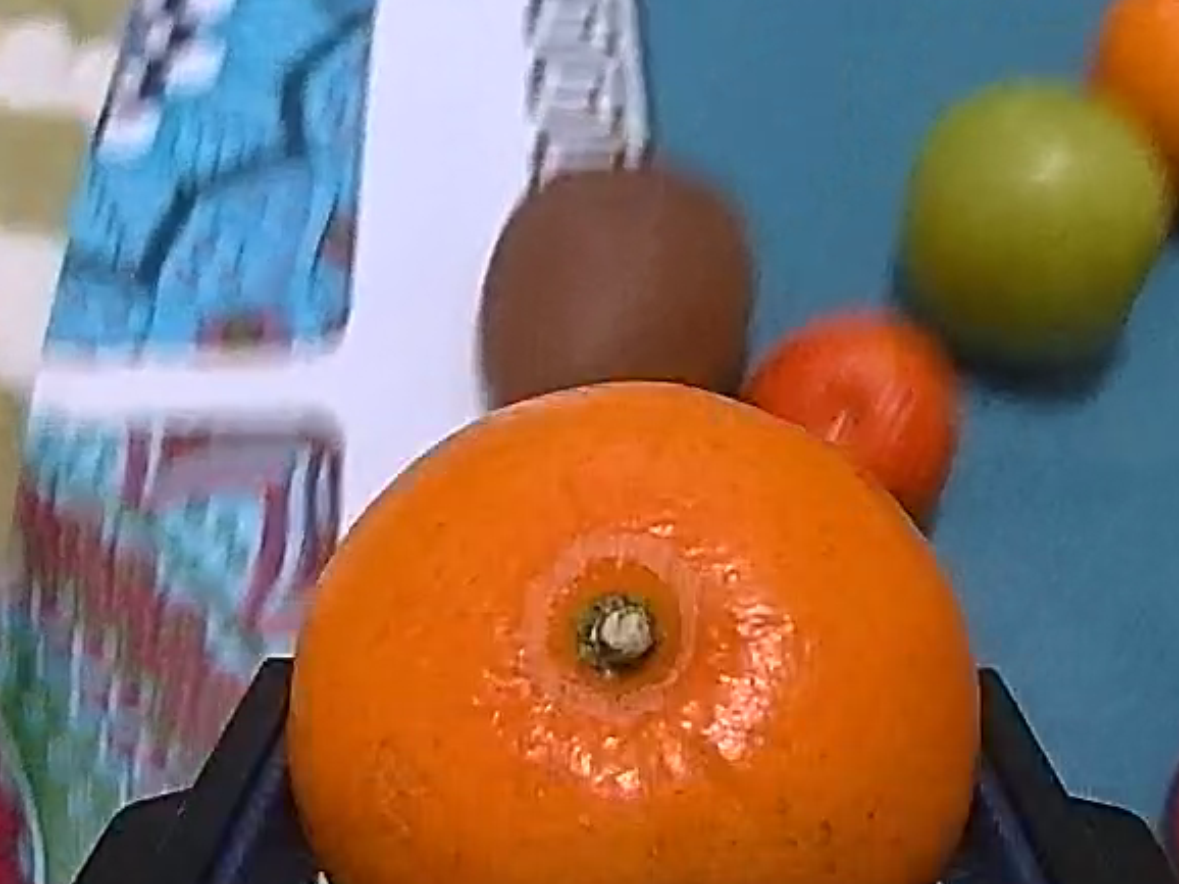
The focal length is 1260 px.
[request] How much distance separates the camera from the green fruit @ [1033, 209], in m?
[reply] 0.216
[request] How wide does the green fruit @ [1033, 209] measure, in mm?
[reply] 48
